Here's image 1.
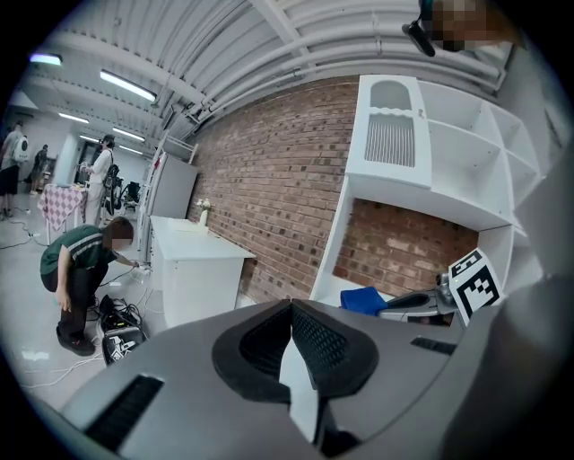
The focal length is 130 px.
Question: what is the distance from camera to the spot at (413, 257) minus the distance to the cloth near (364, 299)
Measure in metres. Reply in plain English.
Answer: The offset in depth of the spot at (413, 257) relative to the cloth near (364, 299) is 0.330 m.

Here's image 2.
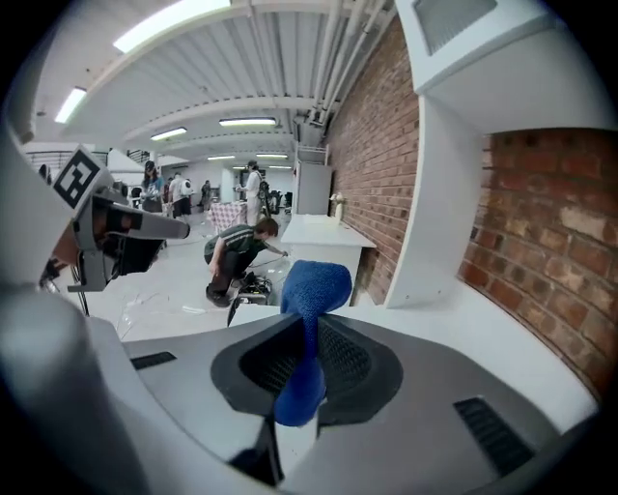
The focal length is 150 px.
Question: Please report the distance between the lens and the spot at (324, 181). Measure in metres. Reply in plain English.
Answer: Seen from the camera, the spot at (324, 181) lies at a depth of 2.164 m.

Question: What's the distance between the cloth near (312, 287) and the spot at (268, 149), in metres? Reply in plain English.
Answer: A string stretched from the cloth near (312, 287) to the spot at (268, 149) would measure 4.693 m.

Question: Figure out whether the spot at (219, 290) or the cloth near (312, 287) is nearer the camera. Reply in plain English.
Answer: When the cloth near (312, 287) and the spot at (219, 290) are compared by distance to the camera, the closer is the cloth near (312, 287).

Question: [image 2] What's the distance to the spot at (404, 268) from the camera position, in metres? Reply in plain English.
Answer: Along the camera's viewing axis, the spot at (404, 268) is 0.302 m out.

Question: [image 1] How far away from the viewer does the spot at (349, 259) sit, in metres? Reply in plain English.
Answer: The distance from the camera to the spot at (349, 259) is 0.709 m.

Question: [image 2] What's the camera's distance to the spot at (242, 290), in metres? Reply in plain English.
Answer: The camera is separated from the spot at (242, 290) by 1.260 m.

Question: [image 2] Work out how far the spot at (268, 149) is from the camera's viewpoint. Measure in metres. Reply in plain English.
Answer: The z-distance from the camera to the spot at (268, 149) is 3.712 m.

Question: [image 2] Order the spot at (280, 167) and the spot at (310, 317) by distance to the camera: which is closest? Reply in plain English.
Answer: Comparing the spot at (280, 167) and the spot at (310, 317), the smaller distance from the camera belongs to the spot at (310, 317).

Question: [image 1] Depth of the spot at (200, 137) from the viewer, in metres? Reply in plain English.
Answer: In camera coordinates, the spot at (200, 137) has a depth of 2.090 m.

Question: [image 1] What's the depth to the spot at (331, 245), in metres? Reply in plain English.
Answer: The spot at (331, 245) appears at a camera distance of 0.476 m.

